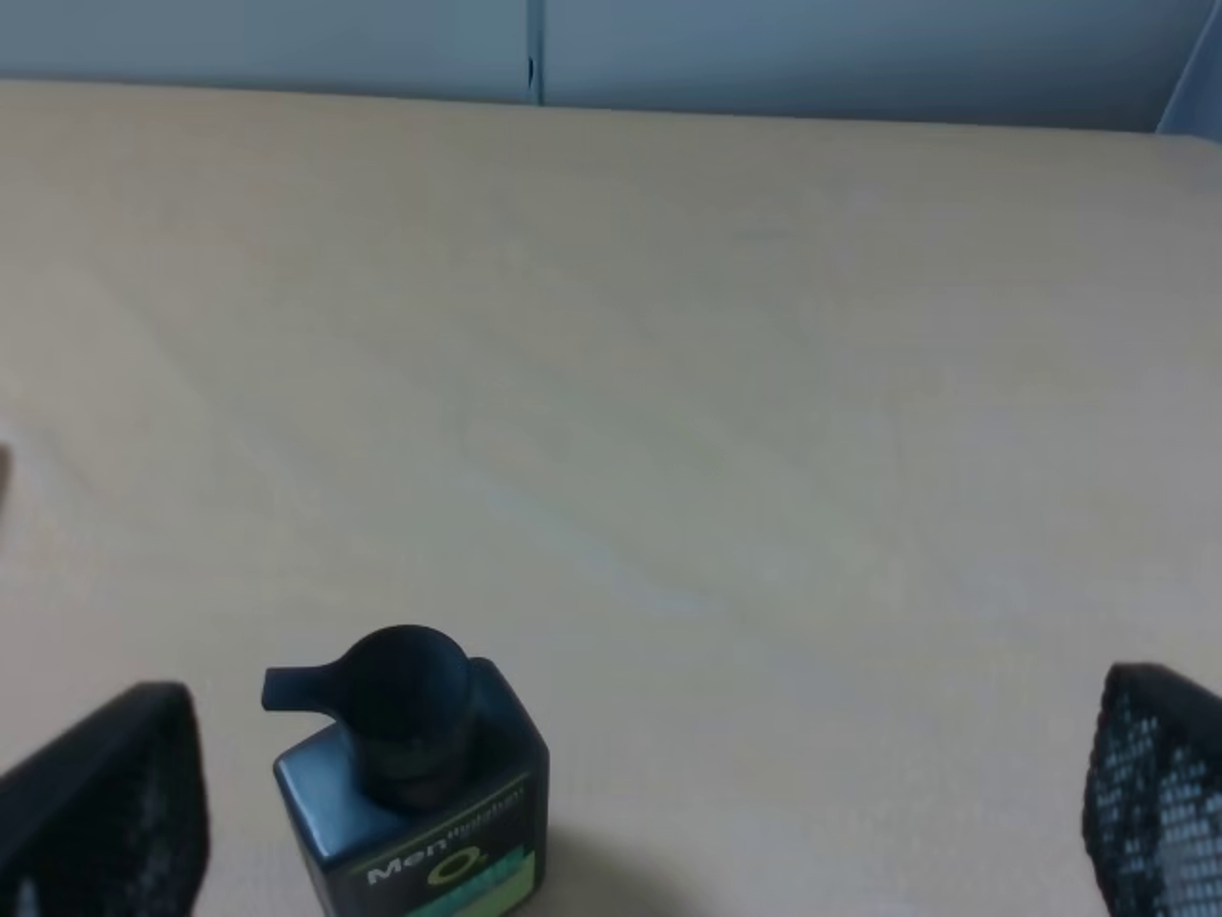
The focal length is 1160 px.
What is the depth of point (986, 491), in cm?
49.9
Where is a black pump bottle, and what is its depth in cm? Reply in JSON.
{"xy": [413, 784], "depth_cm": 27.6}
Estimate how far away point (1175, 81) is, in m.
0.721
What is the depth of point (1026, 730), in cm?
42.6
